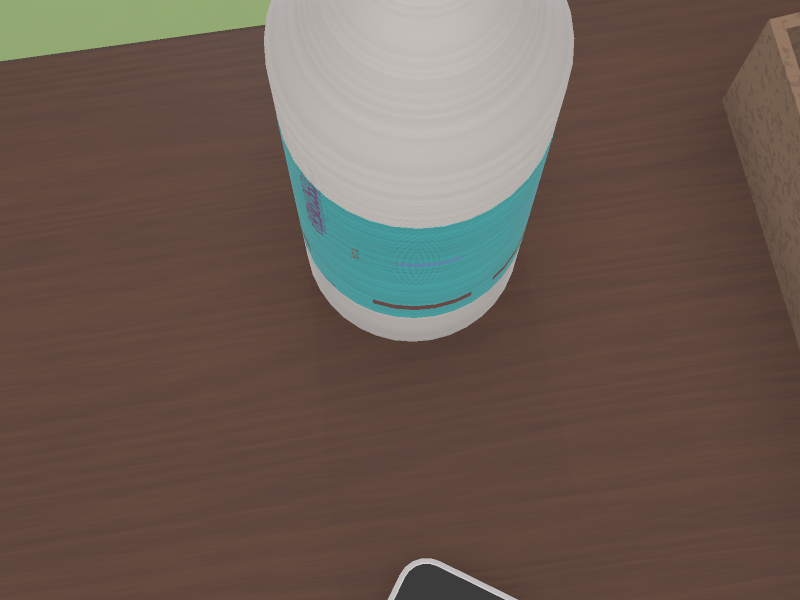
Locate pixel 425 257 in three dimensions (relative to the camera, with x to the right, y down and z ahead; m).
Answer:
(0.007, -0.012, 0.443)

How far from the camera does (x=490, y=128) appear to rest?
366mm

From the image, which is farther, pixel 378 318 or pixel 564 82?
pixel 378 318

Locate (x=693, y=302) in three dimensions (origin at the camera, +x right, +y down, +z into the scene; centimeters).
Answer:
(10.5, 0.1, 56.2)

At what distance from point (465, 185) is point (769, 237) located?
21.5cm

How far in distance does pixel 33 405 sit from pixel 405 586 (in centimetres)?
14.5

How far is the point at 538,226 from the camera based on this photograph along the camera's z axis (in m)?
0.57

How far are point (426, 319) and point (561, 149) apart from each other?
0.308 ft

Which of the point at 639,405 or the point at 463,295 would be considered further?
the point at 639,405

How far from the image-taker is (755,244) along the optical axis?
22.32 inches

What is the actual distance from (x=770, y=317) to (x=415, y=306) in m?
0.14

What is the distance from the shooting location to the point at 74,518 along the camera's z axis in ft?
1.79

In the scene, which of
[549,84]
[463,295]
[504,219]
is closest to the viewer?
[549,84]

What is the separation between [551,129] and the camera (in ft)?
1.30

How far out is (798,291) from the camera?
0.54 metres

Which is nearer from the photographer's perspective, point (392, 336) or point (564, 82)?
point (564, 82)

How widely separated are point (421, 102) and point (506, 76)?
0.02 meters

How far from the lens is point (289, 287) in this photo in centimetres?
56.3

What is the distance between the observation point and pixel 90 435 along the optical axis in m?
0.55

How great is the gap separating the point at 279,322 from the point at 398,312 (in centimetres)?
6.3

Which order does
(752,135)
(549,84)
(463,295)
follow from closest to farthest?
(549,84) → (463,295) → (752,135)

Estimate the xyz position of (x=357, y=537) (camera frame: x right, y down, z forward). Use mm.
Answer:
(-15, 82, 543)

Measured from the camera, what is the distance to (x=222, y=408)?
55.3cm
